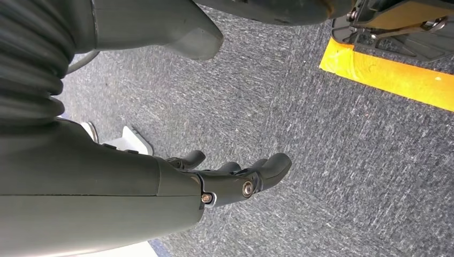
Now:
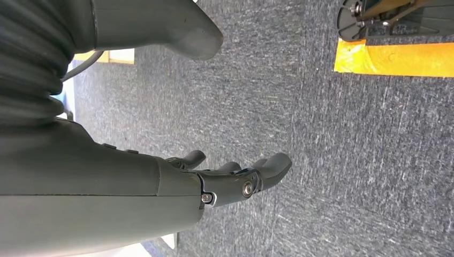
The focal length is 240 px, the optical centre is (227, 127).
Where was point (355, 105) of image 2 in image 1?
[329, 104]
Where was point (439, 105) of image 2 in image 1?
[397, 121]
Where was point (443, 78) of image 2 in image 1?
[407, 99]
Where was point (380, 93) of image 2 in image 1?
[353, 99]
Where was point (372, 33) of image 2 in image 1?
[362, 40]
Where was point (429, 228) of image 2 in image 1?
[359, 220]
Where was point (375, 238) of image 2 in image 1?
[315, 220]
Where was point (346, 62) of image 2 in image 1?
[331, 62]
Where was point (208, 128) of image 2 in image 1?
[191, 93]
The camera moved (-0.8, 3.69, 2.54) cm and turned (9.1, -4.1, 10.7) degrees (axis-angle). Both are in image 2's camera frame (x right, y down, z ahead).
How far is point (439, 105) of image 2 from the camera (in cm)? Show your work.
Match in image 1: (397, 121)
Lens distortion: small
Corrected for the turn = (397, 121) rotated by (-9.1, 4.1, -10.7) degrees = (423, 125)
Shift in y = 125 − 105 = 20 px
Pixels from centre = 125 − 127 = -2 px
Depth = (focal length × move down − pixels from centre × move ahead) ÷ shift = (240 × 3.69 − (-2) × 2.54) ÷ 20 = (885.6 − (-5.08)) ÷ 20 = 890.68 ÷ 20 = 44.5 cm
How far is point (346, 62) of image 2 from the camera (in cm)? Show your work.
Match in image 1: (331, 62)
Lens distortion: small
Corrected for the turn = (331, 62) rotated by (-9.1, 4.1, -10.7) degrees = (337, 80)
Shift in y = 80 − 62 = 18 px
Pixels from centre = 80 − 127 = -47 px
Depth = (focal length × move down − pixels from centre × move ahead) ÷ shift = (240 × 3.69 − (-47) × 2.54) ÷ 18 = (885.6 − (-119.38)) ÷ 18 = 1004.98 ÷ 18 = 55.8 cm
